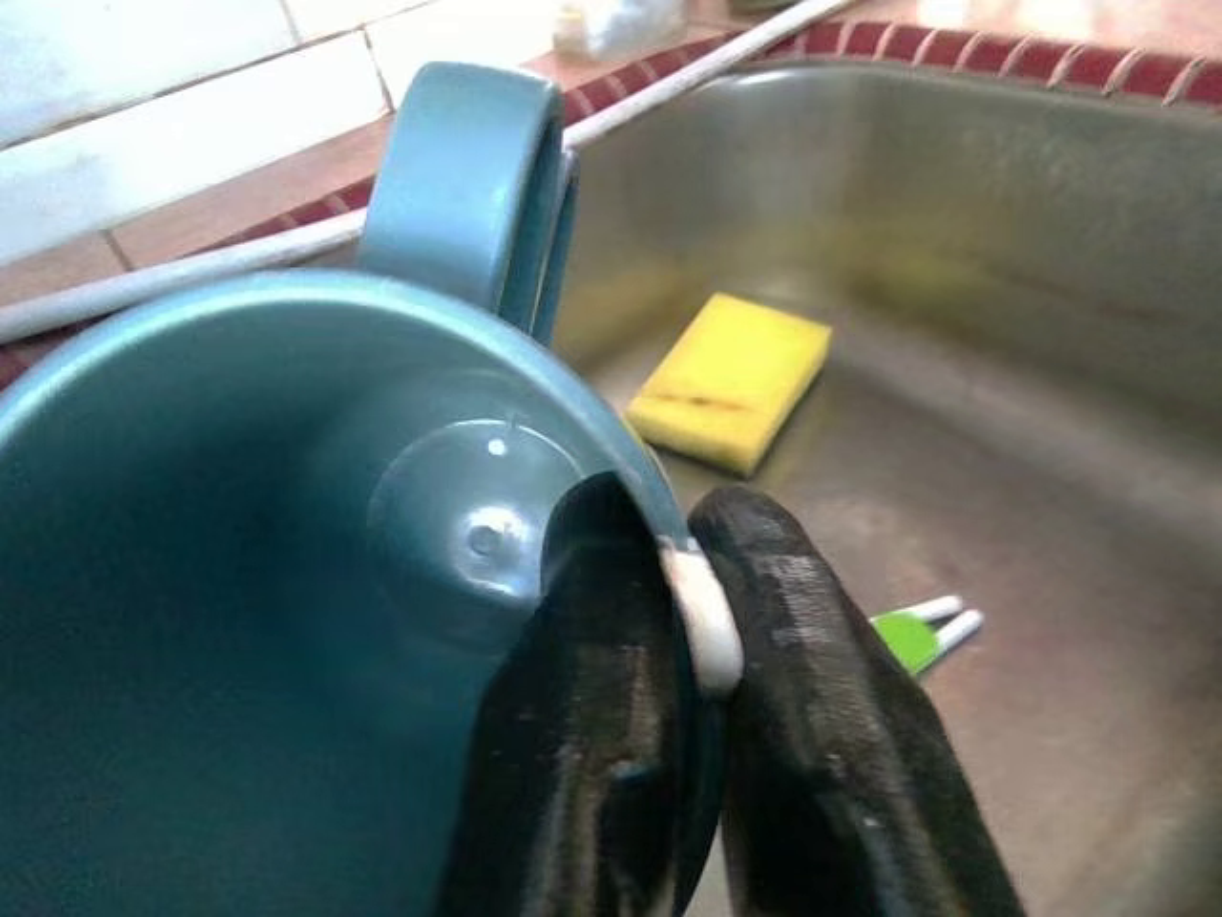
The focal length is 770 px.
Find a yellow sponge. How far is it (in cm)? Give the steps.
Position in the image: (745, 362)
Opposite edges: (676, 343), (787, 415)
Apparent size = √((787 - 676)² + (415 - 343)²) = 132 px
Actual size ≈ 6.9 cm
Distance from the camera = focal length · actual size / apparent size = 770 · 6.9 / 132 = 40.2 cm
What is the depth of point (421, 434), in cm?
13.5
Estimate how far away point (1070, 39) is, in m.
0.290
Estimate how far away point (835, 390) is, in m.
0.394
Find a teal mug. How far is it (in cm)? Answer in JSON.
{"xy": [281, 486], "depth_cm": 12.0}
